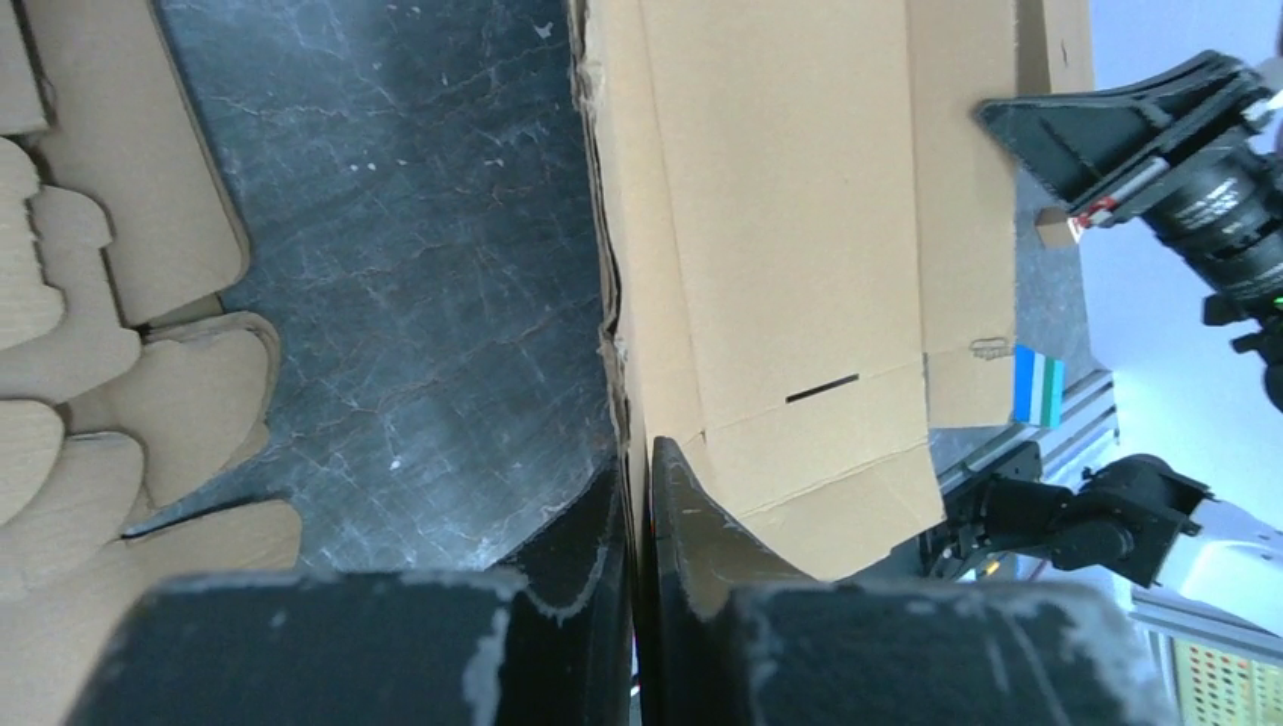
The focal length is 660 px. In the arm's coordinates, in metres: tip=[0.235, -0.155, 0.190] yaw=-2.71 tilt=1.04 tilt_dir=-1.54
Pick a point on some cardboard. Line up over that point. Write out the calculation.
Cardboard: at (121, 147)
Where the gripper would land: (425, 417)
Error right in the picture ≈ -0.109 m
Error up in the picture ≈ 0.094 m
Picture right, in the arm's axes = (cos(yaw), sin(yaw)) = (cos(-2.71), sin(-2.71)) = (-0.908, -0.418)
Picture up, in the arm's axes = (-sin(yaw), cos(yaw)) = (0.418, -0.908)
Move = error right · picture right + error up · picture up = -0.109 · (-0.908, -0.418) + 0.094 · (0.418, -0.908) = (0.138, -0.040) m
New position = tip + move = (0.235, -0.155) + (0.138, -0.040) = (0.373, -0.195) m
Length of the move = √(0.138² + (-0.040)²) = 0.144 m
Lined up before the move (within 0.02 m)? 0.144 ≥ 0.02, so no
